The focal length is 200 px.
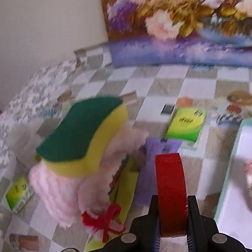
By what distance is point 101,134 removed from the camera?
19.1cm

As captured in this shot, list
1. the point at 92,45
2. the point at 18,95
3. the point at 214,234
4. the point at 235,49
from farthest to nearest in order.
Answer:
the point at 18,95 > the point at 92,45 > the point at 235,49 > the point at 214,234

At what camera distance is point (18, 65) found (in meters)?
0.89

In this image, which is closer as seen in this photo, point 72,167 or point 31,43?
point 72,167

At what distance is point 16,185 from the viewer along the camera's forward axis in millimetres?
338

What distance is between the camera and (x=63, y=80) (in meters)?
0.60

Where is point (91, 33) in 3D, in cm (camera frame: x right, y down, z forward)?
(-12.8, -30.9, 59.8)

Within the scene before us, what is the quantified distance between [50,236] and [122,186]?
0.523 feet

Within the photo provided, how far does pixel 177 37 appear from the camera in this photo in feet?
1.30

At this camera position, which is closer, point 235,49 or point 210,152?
point 210,152

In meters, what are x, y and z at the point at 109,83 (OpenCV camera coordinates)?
(-0.044, -0.107, 0.481)

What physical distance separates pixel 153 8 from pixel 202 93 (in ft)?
0.76

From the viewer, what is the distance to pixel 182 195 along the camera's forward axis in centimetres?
9.3

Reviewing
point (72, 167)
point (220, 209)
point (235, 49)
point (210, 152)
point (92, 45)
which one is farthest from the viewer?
point (92, 45)

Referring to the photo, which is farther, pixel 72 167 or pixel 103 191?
pixel 103 191

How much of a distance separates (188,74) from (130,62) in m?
0.17

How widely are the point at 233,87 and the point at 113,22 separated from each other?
0.33 meters

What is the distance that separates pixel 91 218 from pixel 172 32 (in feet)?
1.29

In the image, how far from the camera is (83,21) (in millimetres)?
581

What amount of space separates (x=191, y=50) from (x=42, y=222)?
1.497ft

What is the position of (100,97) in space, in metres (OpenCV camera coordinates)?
(-0.031, -0.035, 0.232)

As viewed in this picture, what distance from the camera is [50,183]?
0.656 ft

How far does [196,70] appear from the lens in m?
0.40
